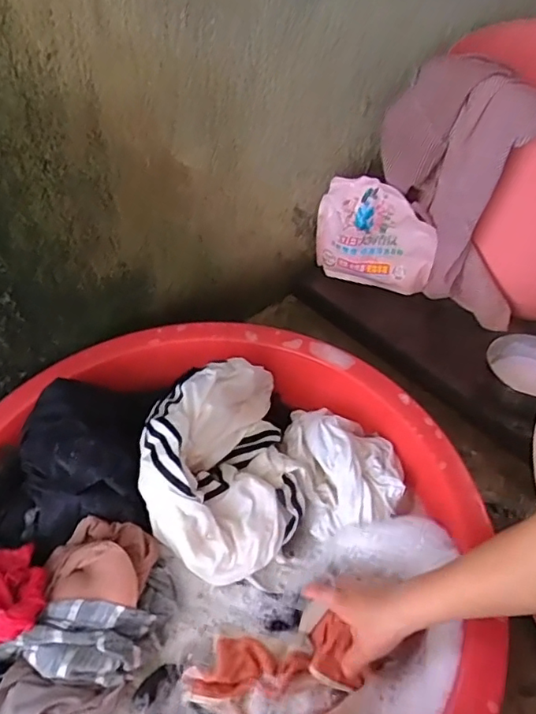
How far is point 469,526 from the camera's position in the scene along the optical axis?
65.1 cm

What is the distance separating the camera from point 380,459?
0.753 m

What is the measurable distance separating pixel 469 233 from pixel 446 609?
0.619m

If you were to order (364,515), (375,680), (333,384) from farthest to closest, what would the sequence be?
1. (333,384)
2. (364,515)
3. (375,680)

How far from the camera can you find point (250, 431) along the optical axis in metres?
0.738

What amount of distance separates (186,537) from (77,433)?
0.623ft

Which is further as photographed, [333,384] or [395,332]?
[395,332]

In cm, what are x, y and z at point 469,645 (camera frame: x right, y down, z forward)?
(20.8, 29.9, 57.5)

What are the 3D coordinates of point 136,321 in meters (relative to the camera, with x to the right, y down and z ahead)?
(-0.214, -0.058, 0.905)

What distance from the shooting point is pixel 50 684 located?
1.848ft

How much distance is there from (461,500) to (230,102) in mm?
617

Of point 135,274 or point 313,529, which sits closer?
point 313,529

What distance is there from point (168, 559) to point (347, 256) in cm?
62.4

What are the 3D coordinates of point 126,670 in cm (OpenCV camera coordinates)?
(-15.0, 33.3, 59.0)

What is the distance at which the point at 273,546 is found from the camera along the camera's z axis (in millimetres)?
670

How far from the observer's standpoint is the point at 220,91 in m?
0.769

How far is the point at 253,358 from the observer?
0.851 meters

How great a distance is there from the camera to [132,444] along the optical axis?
726 millimetres

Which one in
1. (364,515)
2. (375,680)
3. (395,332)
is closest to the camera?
(375,680)

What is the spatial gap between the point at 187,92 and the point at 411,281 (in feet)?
1.767

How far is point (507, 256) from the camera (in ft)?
3.146

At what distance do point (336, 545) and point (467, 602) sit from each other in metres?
0.216

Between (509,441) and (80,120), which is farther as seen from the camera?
(509,441)
